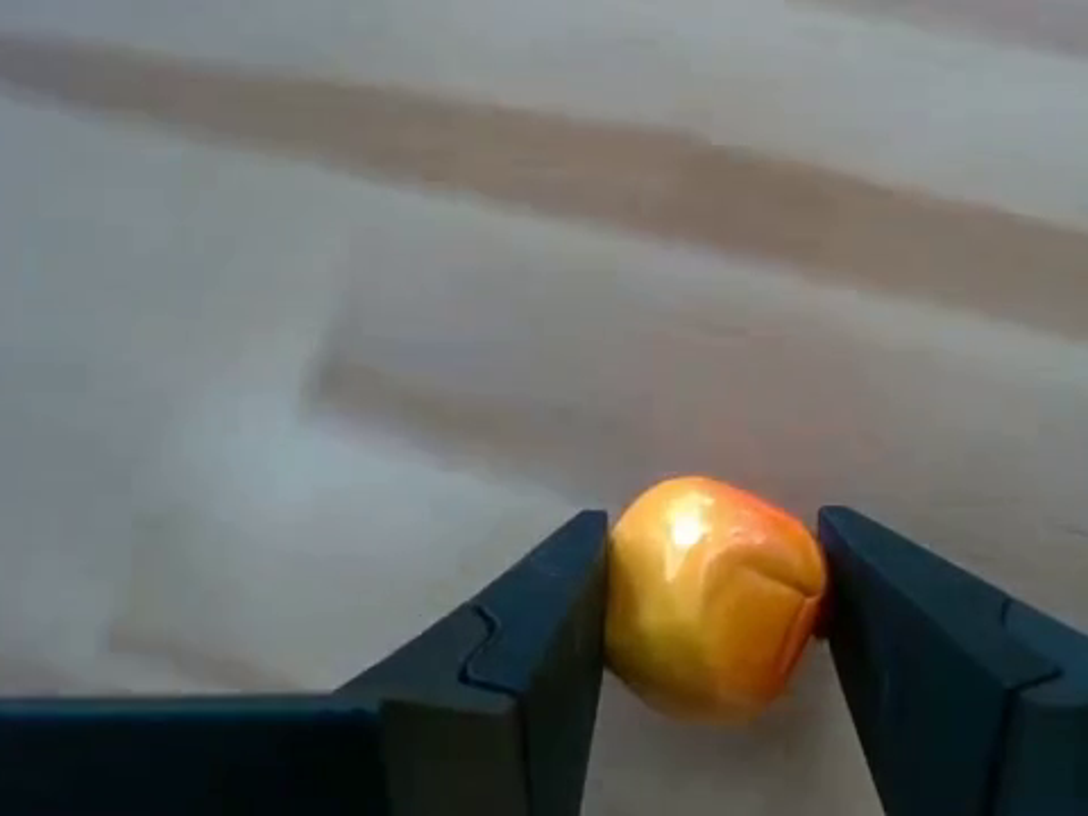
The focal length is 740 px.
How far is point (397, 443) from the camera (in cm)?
12.2
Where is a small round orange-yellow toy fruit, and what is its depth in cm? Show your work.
Pixel: (706, 595)
Opposite edges: (653, 700), (755, 495)
Span in pixels = √((755 - 653)² + (700 - 495)²) = 229 px
Real span ≈ 2.8 cm
Distance = focal length · real span / span in pixels = 740 · 2.8 / 229 = 9.0 cm
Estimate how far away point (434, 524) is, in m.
0.12
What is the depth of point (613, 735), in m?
0.11
